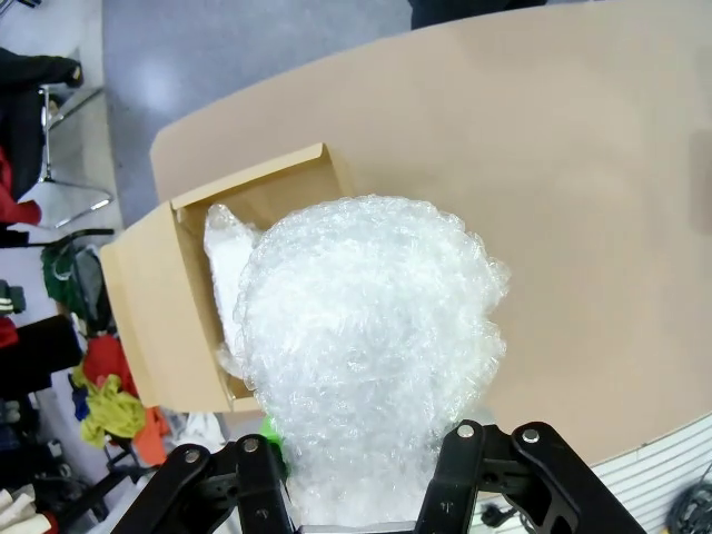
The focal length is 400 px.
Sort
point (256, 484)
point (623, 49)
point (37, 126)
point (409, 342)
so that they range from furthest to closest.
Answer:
point (37, 126)
point (623, 49)
point (409, 342)
point (256, 484)

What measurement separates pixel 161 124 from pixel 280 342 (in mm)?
1706

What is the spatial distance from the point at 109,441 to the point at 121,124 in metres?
1.428

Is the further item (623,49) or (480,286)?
(623,49)

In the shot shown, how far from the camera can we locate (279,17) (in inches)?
53.38

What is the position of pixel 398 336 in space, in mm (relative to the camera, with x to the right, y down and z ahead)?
(10, 16, 104)

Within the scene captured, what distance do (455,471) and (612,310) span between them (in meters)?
0.440

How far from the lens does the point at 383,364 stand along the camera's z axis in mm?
103

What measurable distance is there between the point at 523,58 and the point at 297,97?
0.280m

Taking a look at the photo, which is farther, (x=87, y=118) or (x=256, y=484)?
(x=87, y=118)

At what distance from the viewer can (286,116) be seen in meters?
0.464

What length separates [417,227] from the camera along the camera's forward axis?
11.7cm

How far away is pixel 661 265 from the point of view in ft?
1.328

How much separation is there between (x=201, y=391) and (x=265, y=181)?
0.806ft

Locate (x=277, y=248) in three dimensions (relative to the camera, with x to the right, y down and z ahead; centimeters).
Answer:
(-2.4, -0.7, 11.8)

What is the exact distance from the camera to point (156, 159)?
500mm

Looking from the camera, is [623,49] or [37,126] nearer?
[623,49]

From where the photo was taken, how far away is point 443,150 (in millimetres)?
438

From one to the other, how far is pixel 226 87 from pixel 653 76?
145.0 centimetres

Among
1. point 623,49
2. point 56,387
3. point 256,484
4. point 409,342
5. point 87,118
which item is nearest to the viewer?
point 256,484

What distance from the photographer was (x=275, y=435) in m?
0.107

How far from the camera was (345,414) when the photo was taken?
0.339ft

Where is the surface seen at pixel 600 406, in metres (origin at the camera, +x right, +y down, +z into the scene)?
(0.309, 0.171, 0.435)
